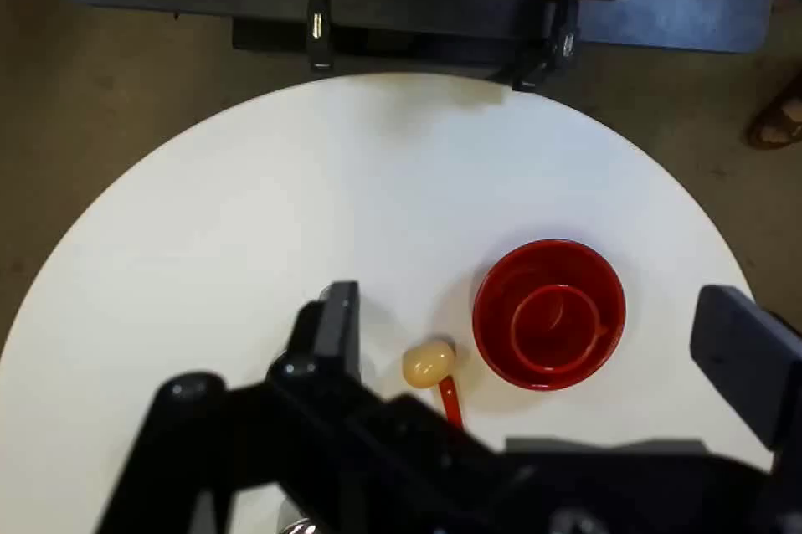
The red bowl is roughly 15.0 centimetres across.
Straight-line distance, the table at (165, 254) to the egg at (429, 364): 30.0 centimetres.
